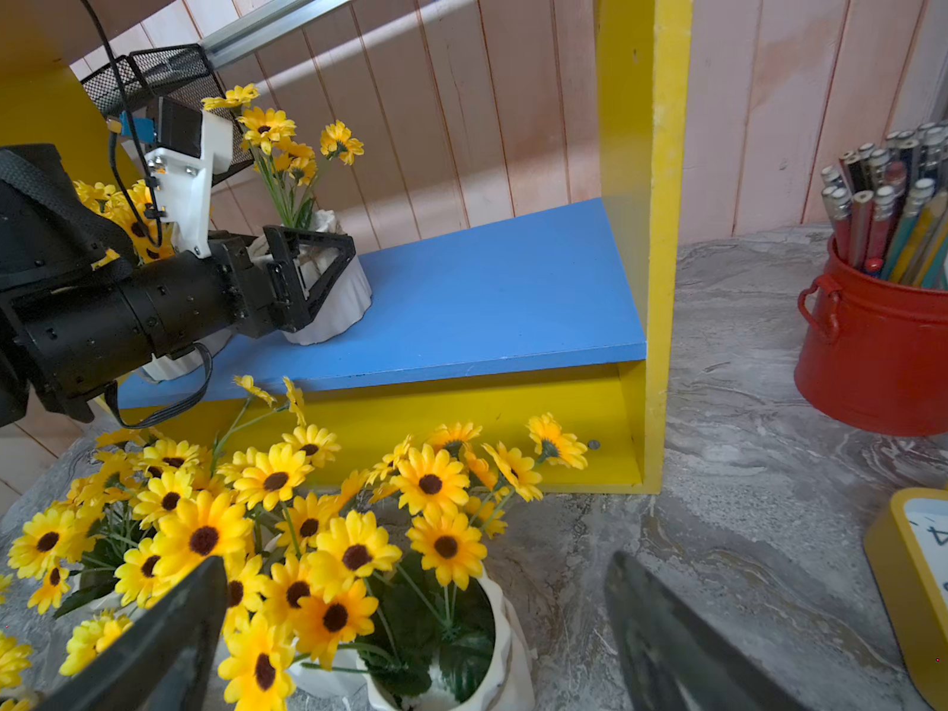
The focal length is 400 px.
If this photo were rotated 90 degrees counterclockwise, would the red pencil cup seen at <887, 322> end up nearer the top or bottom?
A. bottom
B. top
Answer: B
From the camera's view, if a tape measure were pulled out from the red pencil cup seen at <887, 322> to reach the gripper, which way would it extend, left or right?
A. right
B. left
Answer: B
